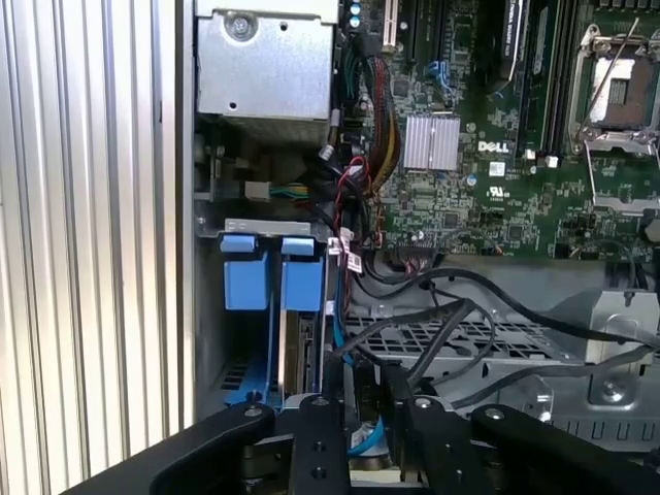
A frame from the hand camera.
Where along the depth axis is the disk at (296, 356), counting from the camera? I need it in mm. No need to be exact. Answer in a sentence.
The range from the camera to the disk at (296, 356) is 227 mm.
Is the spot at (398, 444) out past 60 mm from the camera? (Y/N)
Y
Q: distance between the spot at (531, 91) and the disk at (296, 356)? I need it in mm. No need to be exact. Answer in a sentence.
The Euclidean distance from the spot at (531, 91) to the disk at (296, 356) measures 279 mm.
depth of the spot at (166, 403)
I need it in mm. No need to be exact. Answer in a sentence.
The spot at (166, 403) sits 380 mm from the camera.
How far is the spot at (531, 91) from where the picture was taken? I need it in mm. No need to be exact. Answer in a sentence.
The distance from the camera to the spot at (531, 91) comes out to 326 mm.
